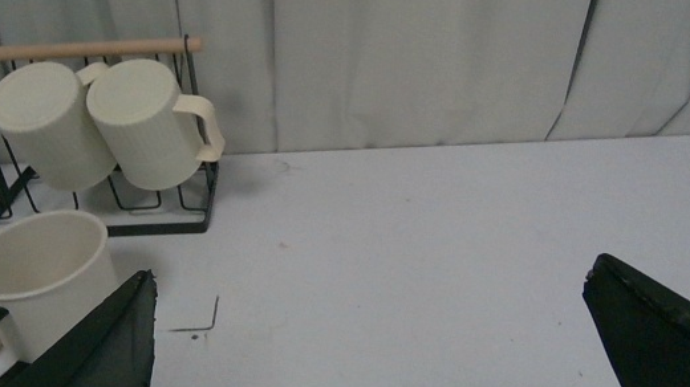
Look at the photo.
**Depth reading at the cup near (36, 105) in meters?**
0.424 m

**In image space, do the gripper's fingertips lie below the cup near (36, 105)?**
yes

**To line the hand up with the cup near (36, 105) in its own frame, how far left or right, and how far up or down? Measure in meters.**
0.228 m left, 0.108 m down

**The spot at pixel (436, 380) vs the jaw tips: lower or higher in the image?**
lower

